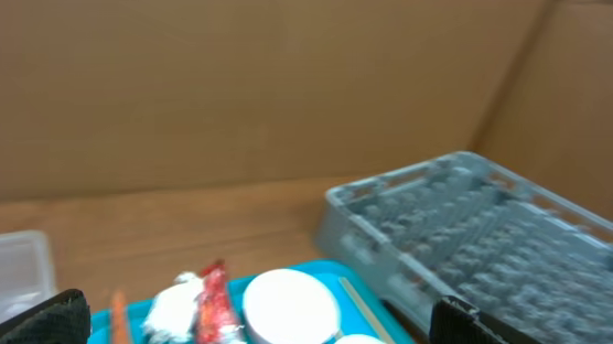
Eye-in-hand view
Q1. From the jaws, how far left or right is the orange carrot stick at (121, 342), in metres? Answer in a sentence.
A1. The lateral shift required before the jaws line up with the orange carrot stick at (121, 342) is 0.156 m to the left.

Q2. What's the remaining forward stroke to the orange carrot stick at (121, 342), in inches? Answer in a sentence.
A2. Projected onto the approach axis, the distance from the fingertips to the orange carrot stick at (121, 342) comes to 8.2 in.

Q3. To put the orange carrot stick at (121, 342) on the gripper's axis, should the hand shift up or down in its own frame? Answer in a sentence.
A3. For pointing at the orange carrot stick at (121, 342), the required vertical shift in the gripper's own frame is down.

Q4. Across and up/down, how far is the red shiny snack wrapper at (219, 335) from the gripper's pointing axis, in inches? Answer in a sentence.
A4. To center the red shiny snack wrapper at (219, 335) on the tool axis, the gripper moves 2.0 in to the left and 11.3 in down.

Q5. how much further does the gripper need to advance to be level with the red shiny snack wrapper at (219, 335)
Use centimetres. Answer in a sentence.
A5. The approach depth from the fingertips to the red shiny snack wrapper at (219, 335) is about 23.7 cm.

